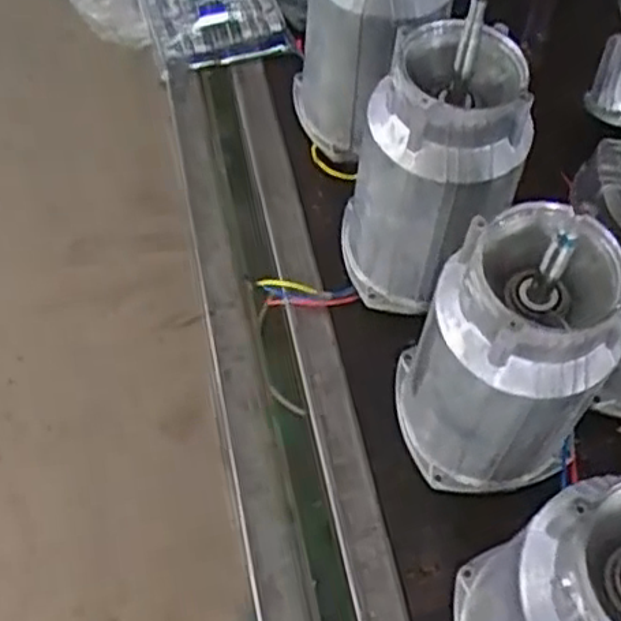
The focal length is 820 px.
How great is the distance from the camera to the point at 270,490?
24.20 inches

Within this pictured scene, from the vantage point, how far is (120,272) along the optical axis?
1.671 meters

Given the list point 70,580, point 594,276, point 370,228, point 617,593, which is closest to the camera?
point 617,593

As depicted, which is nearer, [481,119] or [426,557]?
[481,119]

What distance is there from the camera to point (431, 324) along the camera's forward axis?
526 millimetres

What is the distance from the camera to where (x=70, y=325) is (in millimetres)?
1813

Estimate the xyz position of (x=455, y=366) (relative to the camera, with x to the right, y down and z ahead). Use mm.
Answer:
(89, 34, 496)

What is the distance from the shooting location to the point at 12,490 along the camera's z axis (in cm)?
153.8

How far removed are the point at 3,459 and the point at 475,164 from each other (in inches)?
49.84

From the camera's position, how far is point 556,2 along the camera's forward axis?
0.863 meters

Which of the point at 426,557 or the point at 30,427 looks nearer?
the point at 426,557

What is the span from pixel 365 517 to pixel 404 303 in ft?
0.588

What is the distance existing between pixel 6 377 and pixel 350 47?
1.151 m

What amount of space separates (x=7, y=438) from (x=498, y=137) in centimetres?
128.1

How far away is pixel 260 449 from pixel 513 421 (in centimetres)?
21.2

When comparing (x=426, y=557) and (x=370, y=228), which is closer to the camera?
(x=426, y=557)

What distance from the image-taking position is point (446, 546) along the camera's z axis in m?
0.583

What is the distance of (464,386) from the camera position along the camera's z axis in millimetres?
494

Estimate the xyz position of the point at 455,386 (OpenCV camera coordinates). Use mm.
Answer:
(91, 48, 507)

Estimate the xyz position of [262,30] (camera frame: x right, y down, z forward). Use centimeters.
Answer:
(-4.9, -29.0, 85.1)

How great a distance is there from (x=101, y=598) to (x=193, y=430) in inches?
13.08

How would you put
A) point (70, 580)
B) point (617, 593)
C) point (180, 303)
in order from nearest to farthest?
point (617, 593)
point (70, 580)
point (180, 303)

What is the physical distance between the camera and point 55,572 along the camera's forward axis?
151.1cm
